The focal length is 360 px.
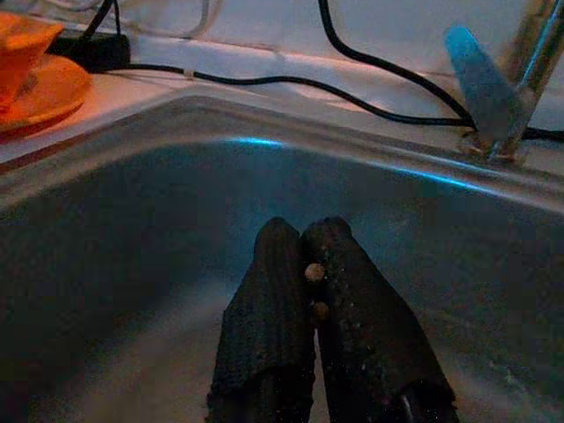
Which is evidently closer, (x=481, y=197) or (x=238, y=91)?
(x=481, y=197)

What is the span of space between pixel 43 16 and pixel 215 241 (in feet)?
1.297

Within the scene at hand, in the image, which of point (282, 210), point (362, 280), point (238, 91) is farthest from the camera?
point (238, 91)

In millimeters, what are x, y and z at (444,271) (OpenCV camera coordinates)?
(119, 48, 259)

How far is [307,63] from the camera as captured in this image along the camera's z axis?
332 mm

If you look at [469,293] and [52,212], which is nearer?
[52,212]

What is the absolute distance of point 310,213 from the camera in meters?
0.281

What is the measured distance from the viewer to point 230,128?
285 millimetres

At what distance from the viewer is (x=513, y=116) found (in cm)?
20.5

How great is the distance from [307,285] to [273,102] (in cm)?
28.1

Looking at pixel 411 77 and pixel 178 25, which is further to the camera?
pixel 178 25

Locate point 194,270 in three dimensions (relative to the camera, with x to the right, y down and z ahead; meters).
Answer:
(-0.078, 0.056, 0.311)

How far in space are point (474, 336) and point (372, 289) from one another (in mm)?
259

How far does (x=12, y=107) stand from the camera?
0.895ft

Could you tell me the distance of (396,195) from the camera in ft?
0.819

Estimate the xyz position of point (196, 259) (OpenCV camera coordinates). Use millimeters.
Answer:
(-74, 46, 307)

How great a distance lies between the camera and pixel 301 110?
0.317m

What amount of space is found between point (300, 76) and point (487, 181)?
0.632 ft

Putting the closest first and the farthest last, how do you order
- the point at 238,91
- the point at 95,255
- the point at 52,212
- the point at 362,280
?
the point at 362,280 < the point at 52,212 < the point at 95,255 < the point at 238,91

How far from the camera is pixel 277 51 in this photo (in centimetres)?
34.8

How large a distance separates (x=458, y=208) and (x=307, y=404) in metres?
0.211

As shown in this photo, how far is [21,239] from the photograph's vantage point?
200 mm

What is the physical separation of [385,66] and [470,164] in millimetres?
92
